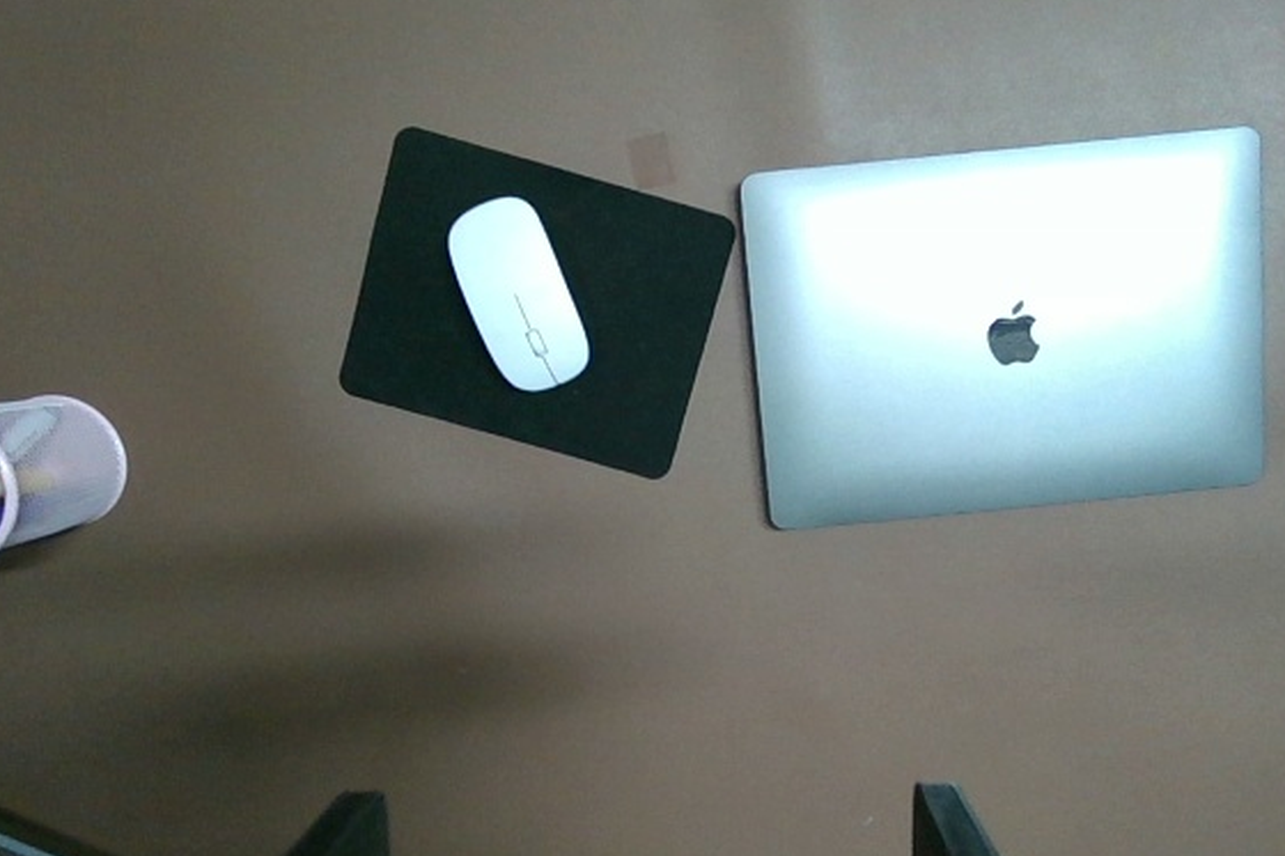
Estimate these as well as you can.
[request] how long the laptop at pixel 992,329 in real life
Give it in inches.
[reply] About 11.9 inches.
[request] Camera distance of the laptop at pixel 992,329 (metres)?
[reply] About 0.525 metres.
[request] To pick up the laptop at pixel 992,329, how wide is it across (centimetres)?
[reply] About 20.9 centimetres.
